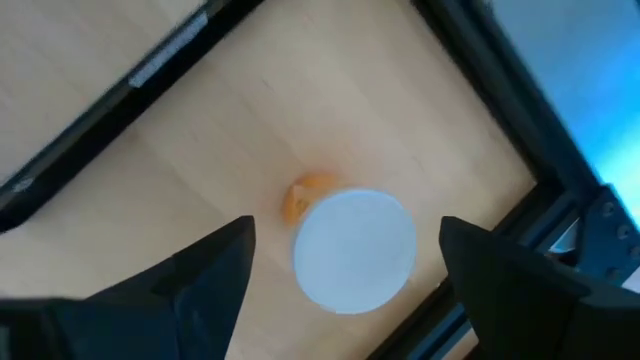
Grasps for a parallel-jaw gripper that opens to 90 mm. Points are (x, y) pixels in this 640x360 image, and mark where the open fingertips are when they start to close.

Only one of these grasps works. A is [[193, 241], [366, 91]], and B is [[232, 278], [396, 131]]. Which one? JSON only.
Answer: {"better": "B", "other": "slips"}

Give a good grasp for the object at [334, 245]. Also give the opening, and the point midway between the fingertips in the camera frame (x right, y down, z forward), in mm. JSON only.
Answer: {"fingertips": [[273, 277], [394, 175]], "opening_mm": 66, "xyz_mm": [7, 19, 136]}

